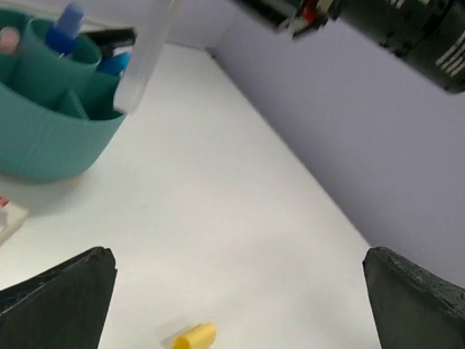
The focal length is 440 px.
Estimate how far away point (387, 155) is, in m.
0.822
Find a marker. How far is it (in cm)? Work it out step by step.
Position in the image: (62, 35)
Edge pixels: (54, 49), (82, 10)
Size in pixels = √((82 − 54)² + (49 − 10)²) = 48 px
Actual size ≈ 4.1 cm
Distance = focal length × actual size / size in pixels = 440 × 4.1 / 48 = 37.6 cm
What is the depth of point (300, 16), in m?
0.238
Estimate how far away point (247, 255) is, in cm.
54.6
